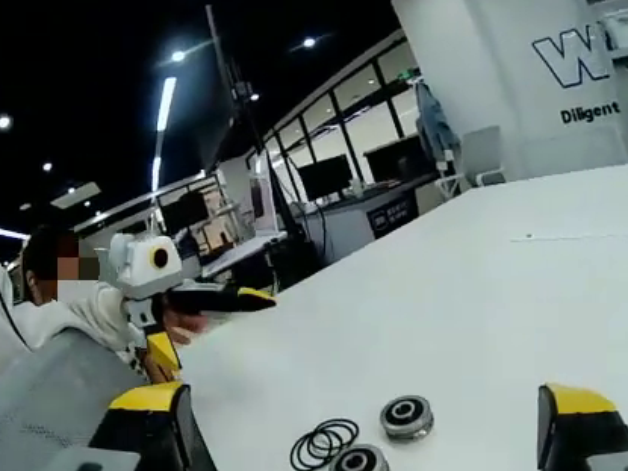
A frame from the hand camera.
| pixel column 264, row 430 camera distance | 0.28 m |
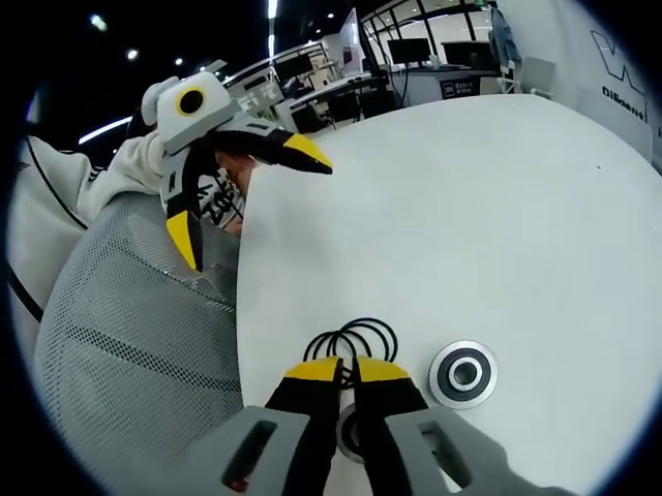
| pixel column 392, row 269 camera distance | 0.18 m |
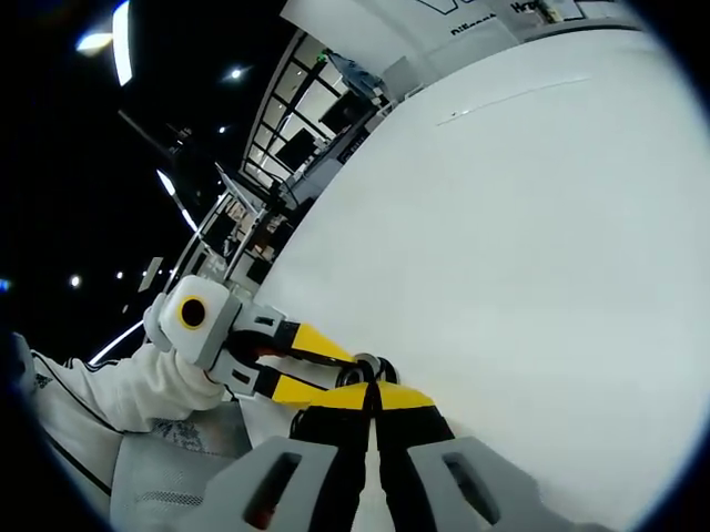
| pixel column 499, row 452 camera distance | 0.07 m |
